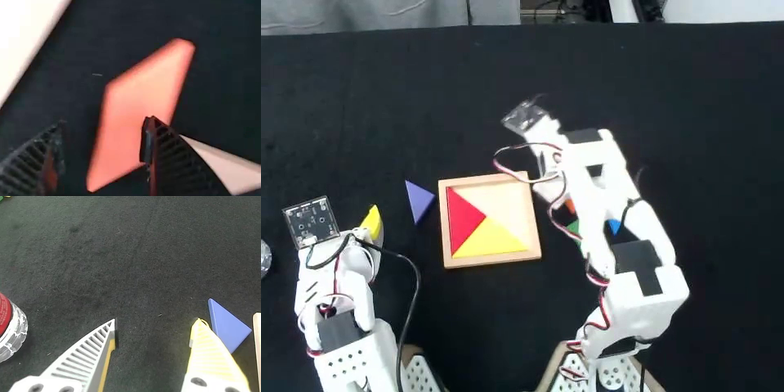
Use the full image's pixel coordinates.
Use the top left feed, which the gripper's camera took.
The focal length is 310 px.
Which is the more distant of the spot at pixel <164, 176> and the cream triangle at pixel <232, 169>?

The cream triangle at pixel <232, 169> sits farther back.

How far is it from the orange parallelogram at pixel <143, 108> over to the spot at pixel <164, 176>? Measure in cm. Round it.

I'd say 4 centimetres.

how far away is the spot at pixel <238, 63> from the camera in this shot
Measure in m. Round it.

0.14 metres from the camera.

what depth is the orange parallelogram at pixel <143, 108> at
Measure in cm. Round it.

Estimated at 13 centimetres.

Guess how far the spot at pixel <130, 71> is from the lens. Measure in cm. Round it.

Roughly 13 centimetres from the viewpoint.

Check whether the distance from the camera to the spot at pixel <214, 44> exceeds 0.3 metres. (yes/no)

No

